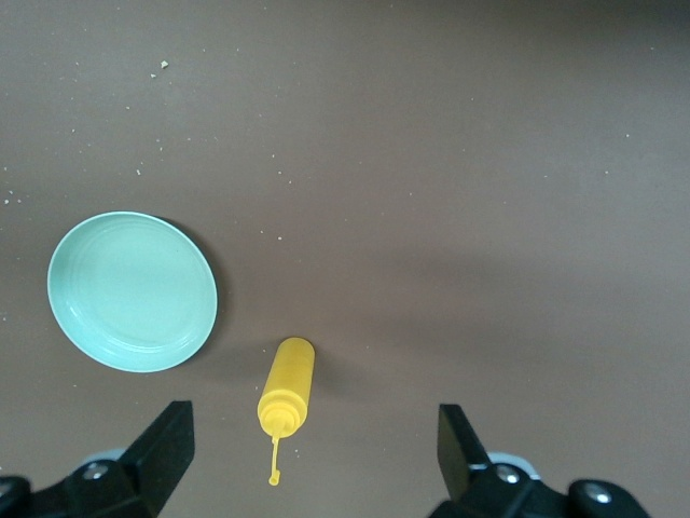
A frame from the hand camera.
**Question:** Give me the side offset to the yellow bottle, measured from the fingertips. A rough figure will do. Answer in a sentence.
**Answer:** The lateral offset of the yellow bottle from the gripper fingertips is 5 centimetres to the left.

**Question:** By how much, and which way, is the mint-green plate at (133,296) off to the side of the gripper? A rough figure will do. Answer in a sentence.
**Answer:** In the left-right direction, the mint-green plate is displaced from the claw by 25 centimetres to the left.

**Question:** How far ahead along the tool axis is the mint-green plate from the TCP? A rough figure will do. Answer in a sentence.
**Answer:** For the fingertips to be even with the mint-green plate, the arm must advance 35 centimetres.

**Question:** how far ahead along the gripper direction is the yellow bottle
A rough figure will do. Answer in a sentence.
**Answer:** The gripper's remaining advance to be level with the yellow bottle is 21 centimetres.

